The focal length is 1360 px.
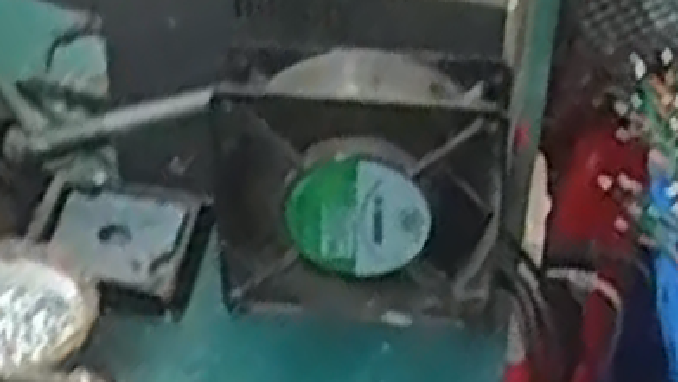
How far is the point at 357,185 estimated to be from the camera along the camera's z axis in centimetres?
55.1

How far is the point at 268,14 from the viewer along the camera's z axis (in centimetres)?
58.6

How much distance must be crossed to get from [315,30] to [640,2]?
0.559 m

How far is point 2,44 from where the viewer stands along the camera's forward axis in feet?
2.455

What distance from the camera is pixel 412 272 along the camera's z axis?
1.900 feet

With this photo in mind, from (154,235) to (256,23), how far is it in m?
0.111

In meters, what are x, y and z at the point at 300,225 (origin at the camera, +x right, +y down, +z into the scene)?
(-0.016, 0.014, 0.571)

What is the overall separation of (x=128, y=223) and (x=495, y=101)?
192mm

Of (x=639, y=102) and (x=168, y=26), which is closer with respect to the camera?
(x=168, y=26)

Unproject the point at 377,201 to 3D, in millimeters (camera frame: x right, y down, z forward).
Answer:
(16, 4, 556)

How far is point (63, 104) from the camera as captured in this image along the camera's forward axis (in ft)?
2.240

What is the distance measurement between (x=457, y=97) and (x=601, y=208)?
0.242 meters

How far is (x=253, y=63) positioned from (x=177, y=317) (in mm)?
122

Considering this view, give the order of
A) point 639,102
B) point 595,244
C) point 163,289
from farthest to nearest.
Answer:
point 639,102
point 595,244
point 163,289

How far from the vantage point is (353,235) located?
0.570 meters

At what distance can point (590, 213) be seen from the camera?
2.539ft

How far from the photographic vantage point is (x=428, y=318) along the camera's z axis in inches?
23.15

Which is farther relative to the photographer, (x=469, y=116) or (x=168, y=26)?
(x=168, y=26)

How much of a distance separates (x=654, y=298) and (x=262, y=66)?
1.031 feet

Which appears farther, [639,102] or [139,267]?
[639,102]

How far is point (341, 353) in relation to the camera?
0.607 m

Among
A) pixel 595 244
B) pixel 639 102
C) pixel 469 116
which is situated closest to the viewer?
pixel 469 116

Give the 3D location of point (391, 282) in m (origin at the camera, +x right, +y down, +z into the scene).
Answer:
(0.023, 0.039, 0.585)
